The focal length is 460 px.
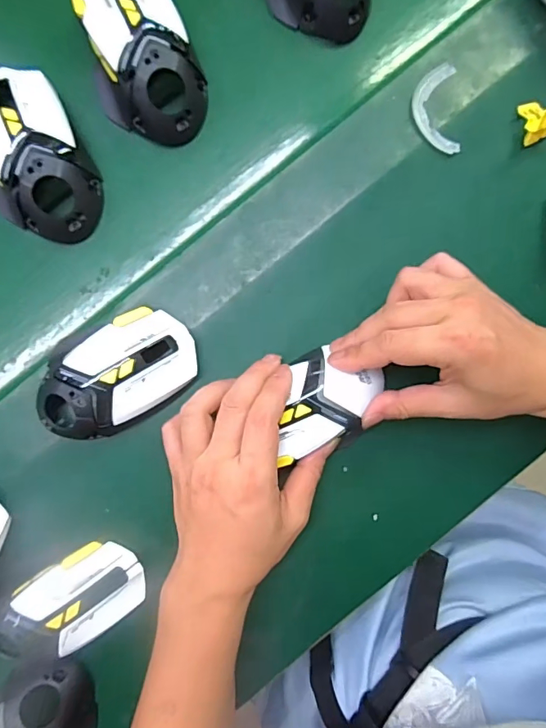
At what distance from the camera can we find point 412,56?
0.356 meters

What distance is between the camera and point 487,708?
0.271 meters

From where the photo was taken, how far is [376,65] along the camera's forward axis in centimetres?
35.8

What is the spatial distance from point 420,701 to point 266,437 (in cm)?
20.4

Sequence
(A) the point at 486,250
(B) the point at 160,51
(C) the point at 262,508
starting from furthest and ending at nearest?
1. (A) the point at 486,250
2. (B) the point at 160,51
3. (C) the point at 262,508

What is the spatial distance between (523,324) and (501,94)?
18.7 cm

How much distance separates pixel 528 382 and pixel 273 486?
0.566ft

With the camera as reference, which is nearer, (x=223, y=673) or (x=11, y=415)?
(x=223, y=673)

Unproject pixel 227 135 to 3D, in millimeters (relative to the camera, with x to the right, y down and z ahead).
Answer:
(-35, -175, 362)

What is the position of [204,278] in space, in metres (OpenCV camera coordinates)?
(-0.051, -0.063, 0.345)

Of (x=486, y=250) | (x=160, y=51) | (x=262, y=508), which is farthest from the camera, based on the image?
(x=486, y=250)

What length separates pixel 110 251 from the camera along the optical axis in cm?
35.3

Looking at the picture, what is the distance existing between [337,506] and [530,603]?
156 millimetres

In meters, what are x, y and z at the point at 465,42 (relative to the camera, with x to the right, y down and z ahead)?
(0.145, -0.242, 0.354)

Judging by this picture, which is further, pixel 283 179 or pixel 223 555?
pixel 283 179

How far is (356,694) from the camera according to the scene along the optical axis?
13.14 inches

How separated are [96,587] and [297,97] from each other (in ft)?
1.290

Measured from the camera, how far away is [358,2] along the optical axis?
0.341 metres

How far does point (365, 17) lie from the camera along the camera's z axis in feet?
1.146

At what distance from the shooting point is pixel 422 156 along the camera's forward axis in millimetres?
354

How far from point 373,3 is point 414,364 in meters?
0.287

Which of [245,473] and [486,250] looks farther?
[486,250]

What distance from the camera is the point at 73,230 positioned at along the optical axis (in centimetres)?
34.0
